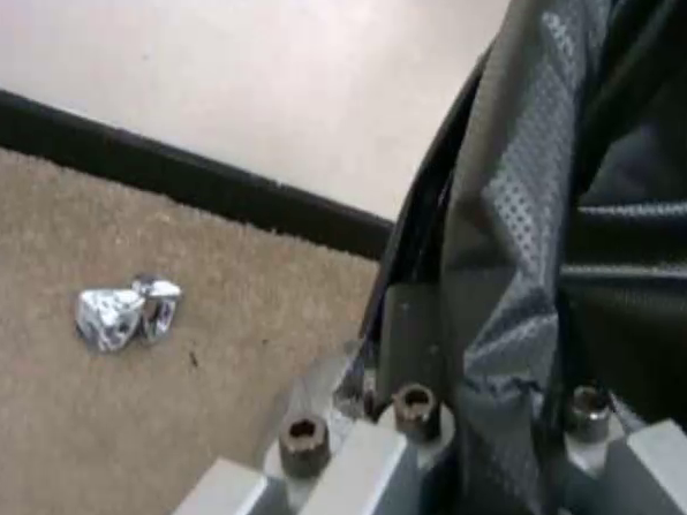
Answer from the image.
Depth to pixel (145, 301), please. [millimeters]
584 millimeters
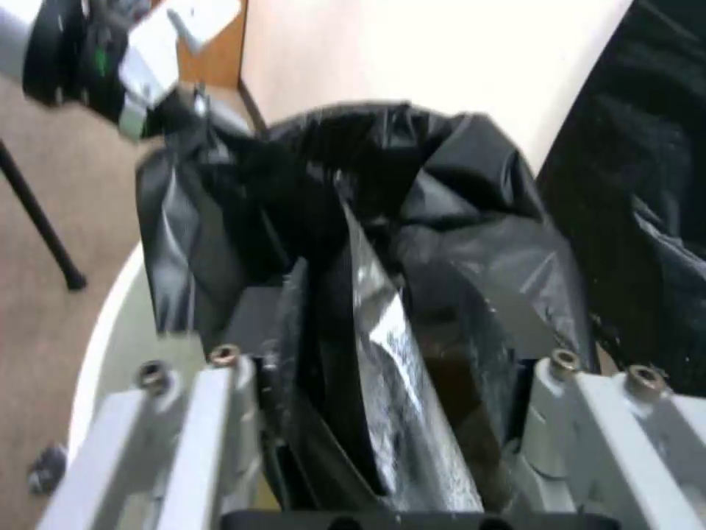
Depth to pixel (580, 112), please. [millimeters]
386 millimeters
